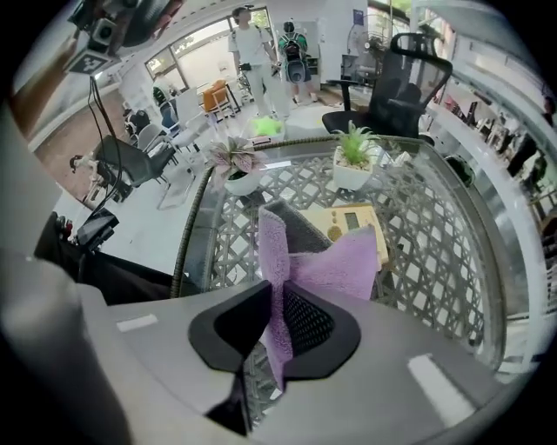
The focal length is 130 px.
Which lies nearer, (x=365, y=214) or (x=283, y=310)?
(x=283, y=310)

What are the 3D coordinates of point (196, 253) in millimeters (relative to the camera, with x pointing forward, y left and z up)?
(184, 133, -57)

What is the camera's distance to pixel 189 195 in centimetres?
128.3

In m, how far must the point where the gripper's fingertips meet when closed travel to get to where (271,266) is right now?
0.012

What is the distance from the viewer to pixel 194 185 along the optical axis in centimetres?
135.0

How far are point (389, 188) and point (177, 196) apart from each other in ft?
5.928

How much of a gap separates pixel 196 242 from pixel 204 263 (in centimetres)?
4.3

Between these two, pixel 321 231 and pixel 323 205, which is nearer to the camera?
pixel 321 231

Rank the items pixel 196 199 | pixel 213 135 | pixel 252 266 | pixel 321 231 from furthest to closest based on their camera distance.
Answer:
pixel 213 135 > pixel 196 199 > pixel 252 266 > pixel 321 231

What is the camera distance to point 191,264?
17.5 centimetres

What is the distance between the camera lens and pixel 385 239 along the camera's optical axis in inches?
6.17

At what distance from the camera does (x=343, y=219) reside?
0.153 metres

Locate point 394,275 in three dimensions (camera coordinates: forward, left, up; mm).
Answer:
(131, -152, -76)

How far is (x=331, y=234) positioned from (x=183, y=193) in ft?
5.601

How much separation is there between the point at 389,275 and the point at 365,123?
979mm

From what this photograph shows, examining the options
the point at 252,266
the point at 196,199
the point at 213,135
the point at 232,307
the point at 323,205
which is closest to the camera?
the point at 232,307

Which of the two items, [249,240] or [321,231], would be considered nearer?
[321,231]

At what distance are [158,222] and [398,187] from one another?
188.1cm

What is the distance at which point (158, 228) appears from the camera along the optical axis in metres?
1.136

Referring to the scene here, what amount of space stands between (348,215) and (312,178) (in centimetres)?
10.7

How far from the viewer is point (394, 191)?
189 mm

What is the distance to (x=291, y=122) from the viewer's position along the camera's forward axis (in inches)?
48.56

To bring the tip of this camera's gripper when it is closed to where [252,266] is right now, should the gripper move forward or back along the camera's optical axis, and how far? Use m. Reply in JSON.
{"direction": "forward", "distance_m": 0.064}

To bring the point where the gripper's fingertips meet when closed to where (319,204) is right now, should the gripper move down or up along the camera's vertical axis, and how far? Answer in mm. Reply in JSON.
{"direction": "up", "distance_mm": 74}

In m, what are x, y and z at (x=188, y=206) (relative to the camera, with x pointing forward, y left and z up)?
(1.197, 0.952, 0.119)

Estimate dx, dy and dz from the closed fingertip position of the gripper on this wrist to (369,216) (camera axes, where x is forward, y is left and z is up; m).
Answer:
(0.041, -0.121, 0.054)

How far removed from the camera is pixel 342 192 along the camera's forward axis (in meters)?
0.207
